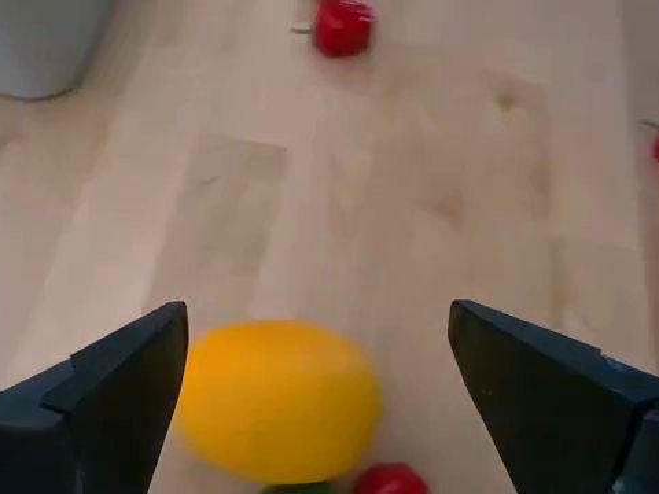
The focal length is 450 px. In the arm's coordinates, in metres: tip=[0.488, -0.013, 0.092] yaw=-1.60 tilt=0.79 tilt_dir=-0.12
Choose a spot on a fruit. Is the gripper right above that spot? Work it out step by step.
Fruit: at (280, 398)
Where the gripper would land: (298, 360)
Error right in the image ≈ -0.007 m
Error up in the image ≈ -0.012 m
Image right, in the arm's axes = (cos(yaw), sin(yaw)) = (cos(-1.60), sin(-1.60)) = (-0.029, -1.000)
Image up, in the arm's axes = (-sin(yaw), cos(yaw)) = (1.000, -0.029)
Move = error right × image right + error up × image up = -0.007 × (-0.029, -1.000) + (-0.012) × (1.000, -0.029) = (-0.012, 0.007) m
Goal = tip + move = (0.488, -0.013) + (-0.012, 0.007) = (0.476, -0.006) m
Distance to move = √((-0.012)² + 0.007²) = 0.014 m
Lined up (within 0.02 m)? 0.014 < 0.02, so yes
